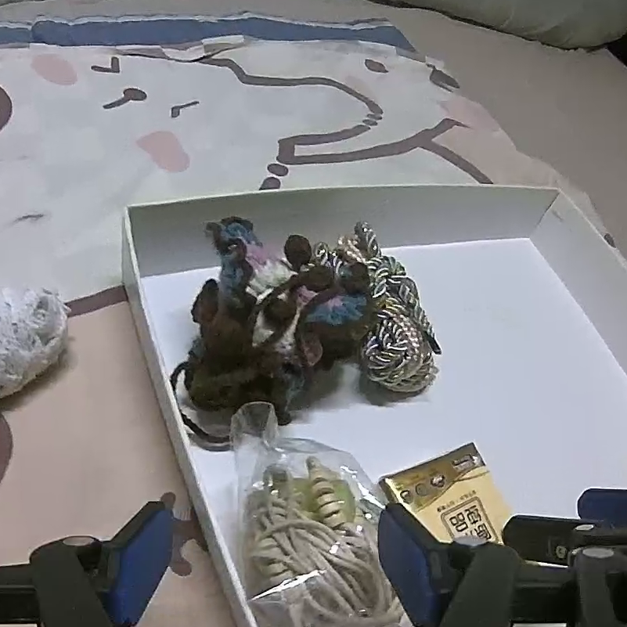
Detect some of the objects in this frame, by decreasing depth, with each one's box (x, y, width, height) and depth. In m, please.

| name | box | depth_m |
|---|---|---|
| twisted cord bundle | [314, 222, 126, 172] | 0.268 |
| gold packet | [380, 444, 131, 99] | 0.239 |

